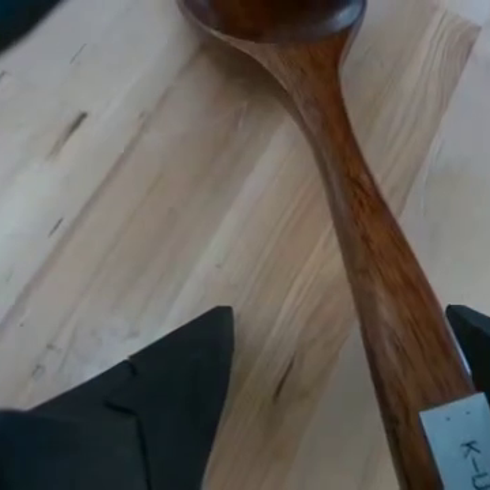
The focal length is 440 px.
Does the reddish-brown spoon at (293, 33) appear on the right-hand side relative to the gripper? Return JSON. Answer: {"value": false}
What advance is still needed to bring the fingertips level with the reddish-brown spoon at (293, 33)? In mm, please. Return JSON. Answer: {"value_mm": 35}
